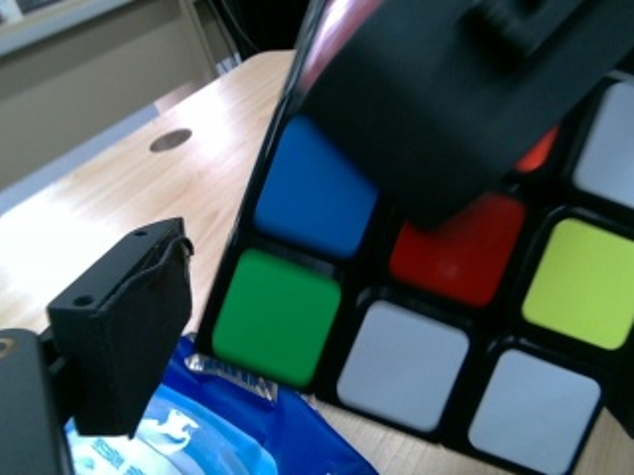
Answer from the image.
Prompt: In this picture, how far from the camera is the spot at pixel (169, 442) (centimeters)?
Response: ~16.0 cm.

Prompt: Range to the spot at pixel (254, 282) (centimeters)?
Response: ~8.2 cm.

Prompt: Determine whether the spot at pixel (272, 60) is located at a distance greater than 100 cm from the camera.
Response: No.

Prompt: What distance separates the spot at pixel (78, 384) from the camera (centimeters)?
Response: ~6.7 cm.

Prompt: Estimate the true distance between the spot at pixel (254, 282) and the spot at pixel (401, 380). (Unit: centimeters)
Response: ~3.2 cm.

